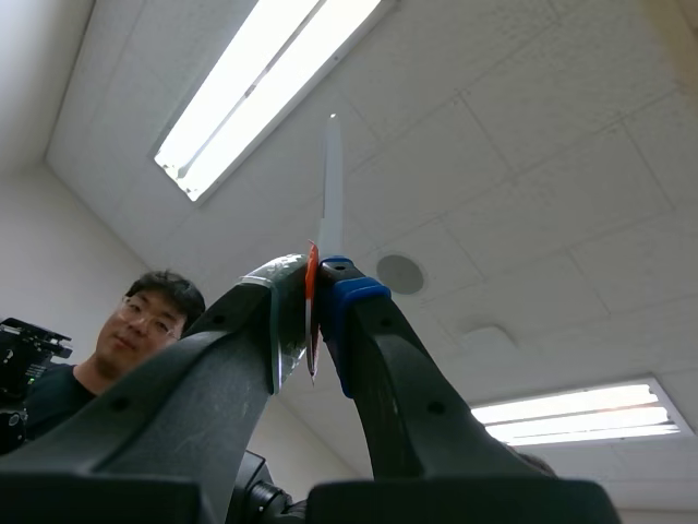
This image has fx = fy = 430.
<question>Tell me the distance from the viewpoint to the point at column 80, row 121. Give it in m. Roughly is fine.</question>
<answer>1.92 meters</answer>
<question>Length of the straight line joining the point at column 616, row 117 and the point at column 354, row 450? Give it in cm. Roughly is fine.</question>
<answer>239 centimeters</answer>
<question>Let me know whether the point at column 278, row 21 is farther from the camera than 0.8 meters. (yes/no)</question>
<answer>yes</answer>
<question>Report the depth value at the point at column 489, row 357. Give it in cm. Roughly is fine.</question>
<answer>181 centimeters</answer>
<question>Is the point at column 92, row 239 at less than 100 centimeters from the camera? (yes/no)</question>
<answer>no</answer>
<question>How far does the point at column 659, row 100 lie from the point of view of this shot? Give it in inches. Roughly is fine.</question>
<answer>41 inches</answer>
